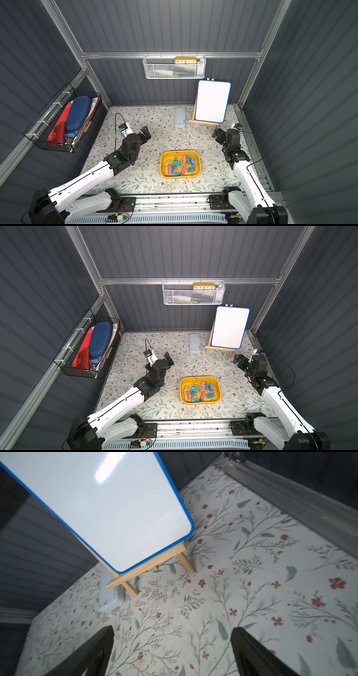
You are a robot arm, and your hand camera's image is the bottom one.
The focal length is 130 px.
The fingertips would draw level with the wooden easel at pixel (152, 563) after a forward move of 17.4 cm.
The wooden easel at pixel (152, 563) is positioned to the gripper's left.
